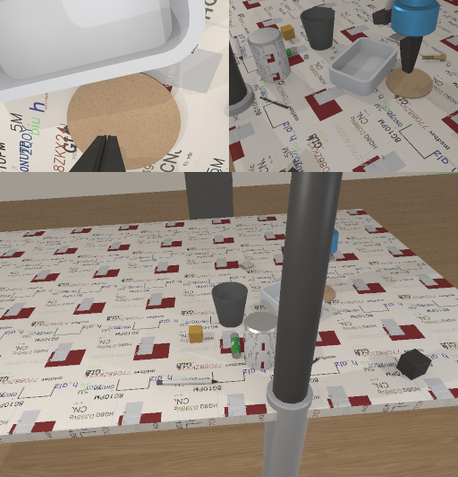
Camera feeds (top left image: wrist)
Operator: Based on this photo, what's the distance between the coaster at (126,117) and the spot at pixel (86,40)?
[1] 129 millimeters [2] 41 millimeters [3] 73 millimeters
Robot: [3]
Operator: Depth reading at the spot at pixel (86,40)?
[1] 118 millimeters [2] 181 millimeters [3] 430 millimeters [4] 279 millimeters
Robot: [1]
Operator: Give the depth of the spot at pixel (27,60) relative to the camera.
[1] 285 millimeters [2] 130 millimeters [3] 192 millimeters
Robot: [2]
